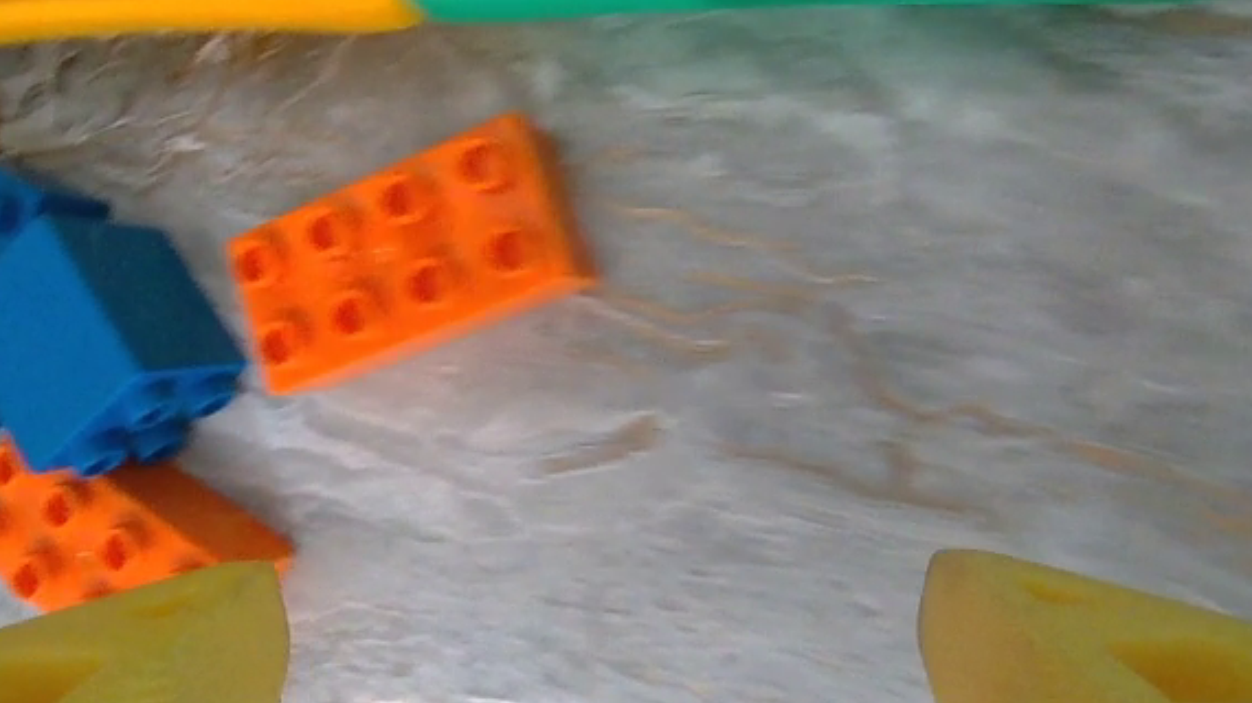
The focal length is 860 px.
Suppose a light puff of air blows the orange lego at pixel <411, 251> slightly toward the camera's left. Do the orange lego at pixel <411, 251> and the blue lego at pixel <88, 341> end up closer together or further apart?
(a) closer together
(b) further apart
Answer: (a) closer together
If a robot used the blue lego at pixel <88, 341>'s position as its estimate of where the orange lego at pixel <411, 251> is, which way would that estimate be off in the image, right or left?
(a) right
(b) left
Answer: (b) left
